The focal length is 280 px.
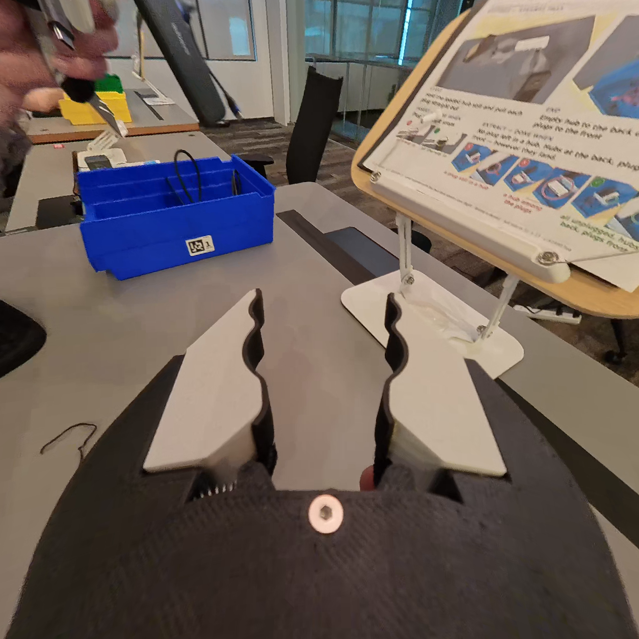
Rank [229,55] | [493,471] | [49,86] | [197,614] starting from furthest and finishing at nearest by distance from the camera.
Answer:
[229,55] > [49,86] > [493,471] > [197,614]

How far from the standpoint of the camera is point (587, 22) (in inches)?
9.48

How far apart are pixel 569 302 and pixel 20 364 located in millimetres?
557

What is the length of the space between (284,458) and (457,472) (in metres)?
0.242

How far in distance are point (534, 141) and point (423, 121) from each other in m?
0.115

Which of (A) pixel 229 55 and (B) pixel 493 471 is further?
(A) pixel 229 55

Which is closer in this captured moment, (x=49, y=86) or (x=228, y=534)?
(x=228, y=534)

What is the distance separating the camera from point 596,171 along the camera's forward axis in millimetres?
210

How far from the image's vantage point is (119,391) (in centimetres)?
31.6

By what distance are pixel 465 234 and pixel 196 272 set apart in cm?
40.5

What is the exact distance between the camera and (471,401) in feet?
0.247

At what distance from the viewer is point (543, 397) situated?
32.2 cm

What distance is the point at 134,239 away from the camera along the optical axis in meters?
0.418

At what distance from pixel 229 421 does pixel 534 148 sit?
31.9cm

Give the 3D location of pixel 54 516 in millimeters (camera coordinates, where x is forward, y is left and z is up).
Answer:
(54, 50, -37)

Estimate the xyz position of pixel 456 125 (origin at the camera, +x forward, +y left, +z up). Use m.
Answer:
(0.289, -0.142, 0.200)

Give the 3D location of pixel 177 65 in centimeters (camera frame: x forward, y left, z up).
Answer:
(23.1, 11.5, 20.5)

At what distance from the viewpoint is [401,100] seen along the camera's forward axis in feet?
1.133

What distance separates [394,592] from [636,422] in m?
0.435

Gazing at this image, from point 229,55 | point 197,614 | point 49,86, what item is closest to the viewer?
point 197,614

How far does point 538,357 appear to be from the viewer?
365 millimetres

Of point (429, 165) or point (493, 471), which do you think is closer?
point (493, 471)

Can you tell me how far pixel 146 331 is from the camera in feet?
1.243
